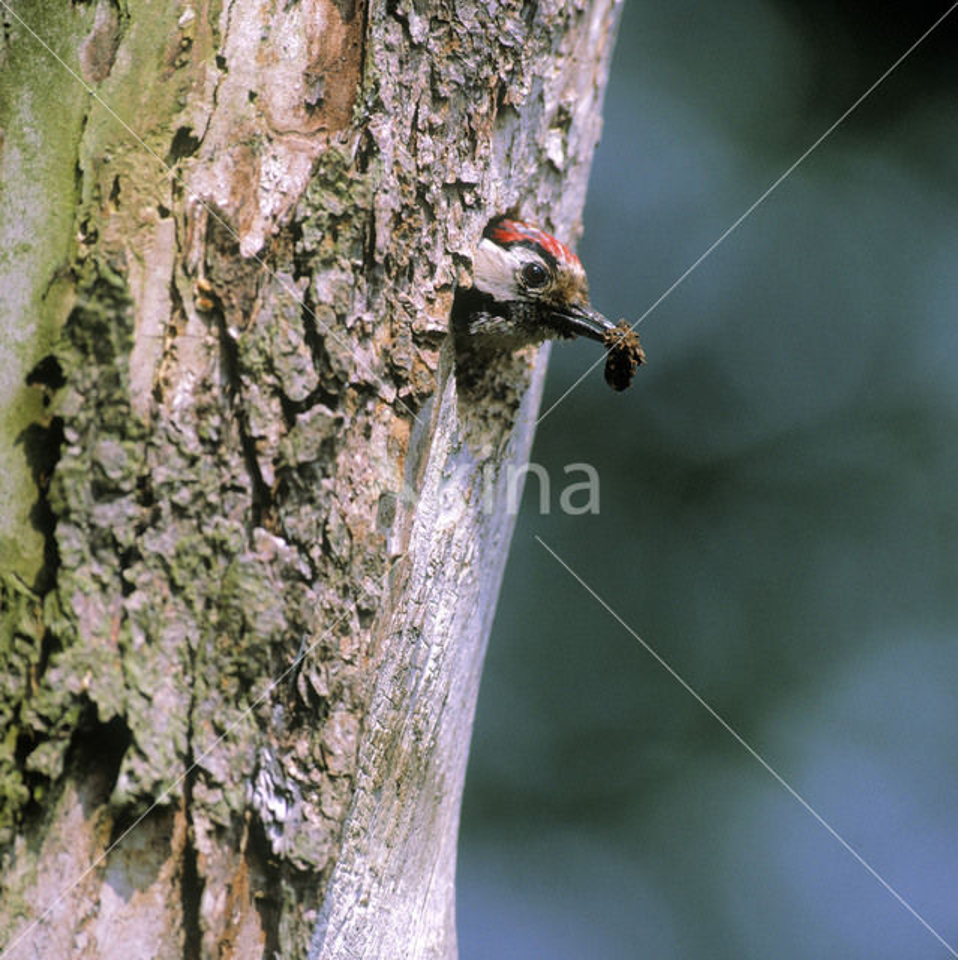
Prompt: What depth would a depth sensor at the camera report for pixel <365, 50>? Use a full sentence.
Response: Seen from the camera, pixel <365, 50> lies at a depth of 29.3cm.

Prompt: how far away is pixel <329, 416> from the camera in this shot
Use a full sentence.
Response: Pixel <329, 416> has a depth from the camera of 28.3cm.

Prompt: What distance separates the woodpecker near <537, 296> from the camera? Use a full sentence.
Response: In camera coordinates, the woodpecker near <537, 296> has a depth of 36.2cm.

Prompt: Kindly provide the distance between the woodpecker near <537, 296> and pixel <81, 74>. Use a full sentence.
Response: As the crow flies, the woodpecker near <537, 296> to pixel <81, 74> is 12.2cm.

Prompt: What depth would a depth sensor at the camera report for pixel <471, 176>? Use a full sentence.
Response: From the look of it, pixel <471, 176> is 31.2cm from the camera.

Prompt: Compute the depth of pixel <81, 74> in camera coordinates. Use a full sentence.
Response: Pixel <81, 74> lies at roughly 28.1cm from the camera.

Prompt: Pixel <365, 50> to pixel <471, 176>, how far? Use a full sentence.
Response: Measured point to point, pixel <365, 50> and pixel <471, 176> are 3.4cm apart.

